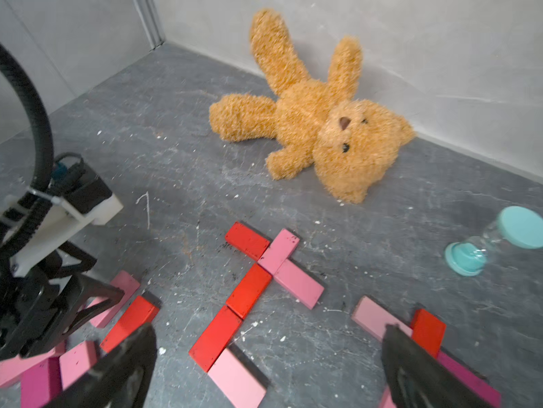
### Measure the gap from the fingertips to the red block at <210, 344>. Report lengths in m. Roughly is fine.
Approx. 0.20 m

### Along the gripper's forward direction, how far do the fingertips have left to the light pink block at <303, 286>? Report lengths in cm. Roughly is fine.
Approx. 15 cm

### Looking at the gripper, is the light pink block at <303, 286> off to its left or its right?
Right

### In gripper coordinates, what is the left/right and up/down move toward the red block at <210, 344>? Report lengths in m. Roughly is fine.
0.07 m to the left / 0.16 m down

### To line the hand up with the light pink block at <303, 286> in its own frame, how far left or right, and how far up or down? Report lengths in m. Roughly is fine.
0.04 m to the right / 0.13 m down

